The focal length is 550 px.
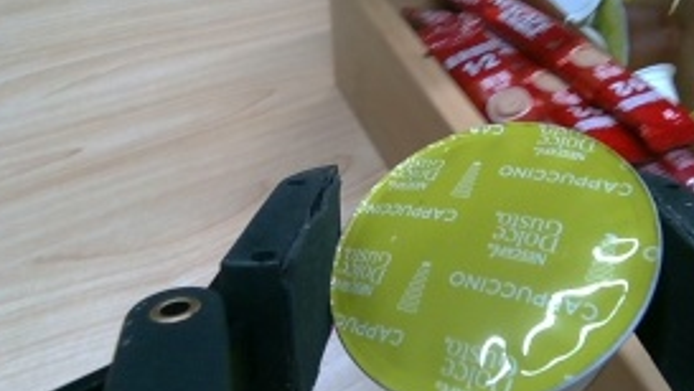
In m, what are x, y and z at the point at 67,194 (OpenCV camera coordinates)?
(-0.125, -0.001, 0.267)

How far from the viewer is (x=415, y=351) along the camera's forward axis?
0.070 meters

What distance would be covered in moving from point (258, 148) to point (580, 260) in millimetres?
228

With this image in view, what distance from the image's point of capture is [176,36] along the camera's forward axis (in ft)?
1.102

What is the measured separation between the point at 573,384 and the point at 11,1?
1.315ft

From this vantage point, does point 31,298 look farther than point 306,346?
Yes

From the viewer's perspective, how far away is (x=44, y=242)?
0.828 ft

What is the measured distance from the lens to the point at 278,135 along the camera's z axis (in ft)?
0.942

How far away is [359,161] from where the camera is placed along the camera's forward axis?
0.276 meters

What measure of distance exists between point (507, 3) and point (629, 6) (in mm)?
58

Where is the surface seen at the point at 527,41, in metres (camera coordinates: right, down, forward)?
(0.075, -0.063, 0.217)

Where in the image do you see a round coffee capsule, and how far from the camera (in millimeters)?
(496, 265), 73 millimeters

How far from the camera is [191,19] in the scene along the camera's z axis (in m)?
0.346

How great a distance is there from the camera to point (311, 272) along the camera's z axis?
0.078 metres

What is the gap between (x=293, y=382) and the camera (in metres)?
0.074

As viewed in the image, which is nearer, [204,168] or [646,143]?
[646,143]

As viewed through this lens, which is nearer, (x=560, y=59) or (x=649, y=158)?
(x=649, y=158)
